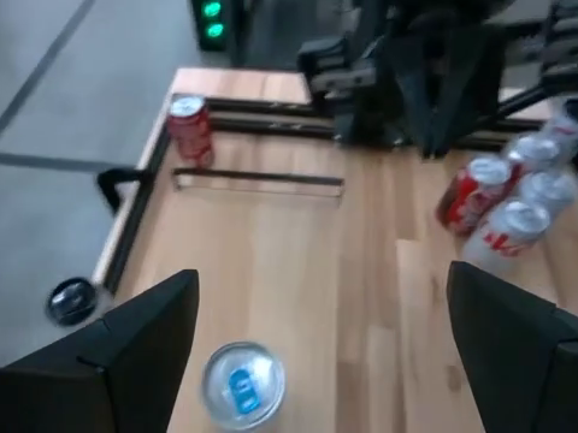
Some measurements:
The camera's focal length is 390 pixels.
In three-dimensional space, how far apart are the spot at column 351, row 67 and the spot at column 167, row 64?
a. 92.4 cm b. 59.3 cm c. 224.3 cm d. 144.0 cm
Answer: c. 224.3 cm
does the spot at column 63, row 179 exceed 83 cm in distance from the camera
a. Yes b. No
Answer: a. Yes
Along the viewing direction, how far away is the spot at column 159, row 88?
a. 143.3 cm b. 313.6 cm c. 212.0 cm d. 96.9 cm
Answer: c. 212.0 cm
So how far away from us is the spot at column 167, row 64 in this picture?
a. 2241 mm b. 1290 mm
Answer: a. 2241 mm
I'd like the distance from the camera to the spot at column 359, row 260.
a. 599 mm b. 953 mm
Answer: a. 599 mm
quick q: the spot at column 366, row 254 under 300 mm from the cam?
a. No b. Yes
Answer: a. No
